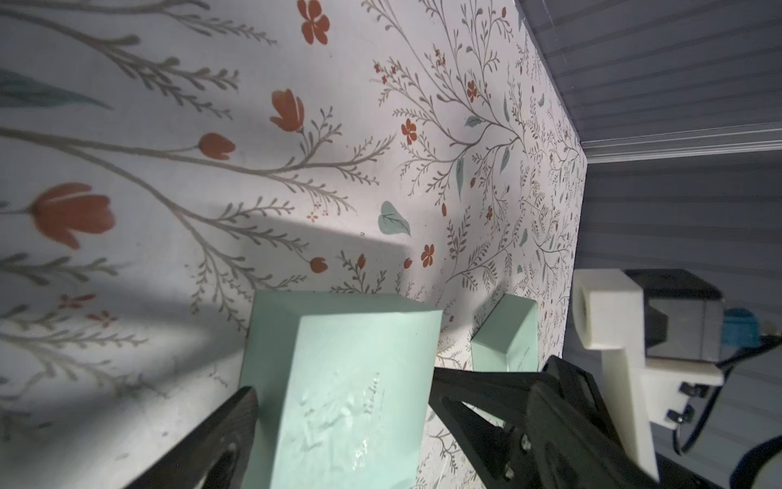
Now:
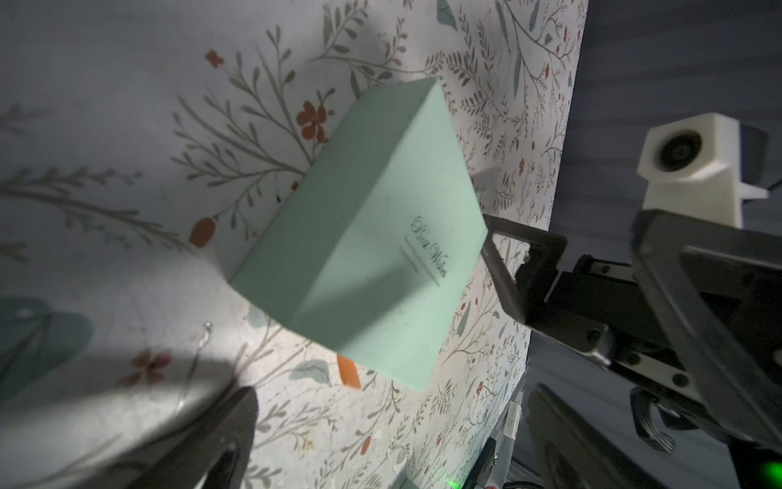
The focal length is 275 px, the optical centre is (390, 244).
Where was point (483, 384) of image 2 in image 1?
hidden
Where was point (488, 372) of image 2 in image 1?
hidden
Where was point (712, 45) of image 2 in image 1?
[659, 249]
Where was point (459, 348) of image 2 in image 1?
hidden
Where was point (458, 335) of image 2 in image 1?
hidden
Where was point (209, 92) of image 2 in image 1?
[474, 327]
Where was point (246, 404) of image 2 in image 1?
on the gripper
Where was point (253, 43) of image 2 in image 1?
[481, 310]
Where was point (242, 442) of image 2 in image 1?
on the gripper
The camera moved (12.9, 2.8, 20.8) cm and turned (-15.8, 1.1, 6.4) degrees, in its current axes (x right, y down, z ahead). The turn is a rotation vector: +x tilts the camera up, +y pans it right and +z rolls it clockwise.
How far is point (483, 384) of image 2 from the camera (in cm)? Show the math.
Same point in image 1: hidden, so can't triangulate
Depth ≈ 34.4 cm
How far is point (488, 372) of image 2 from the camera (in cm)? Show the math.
Same point in image 1: hidden, so can't triangulate
Depth ≈ 35.1 cm
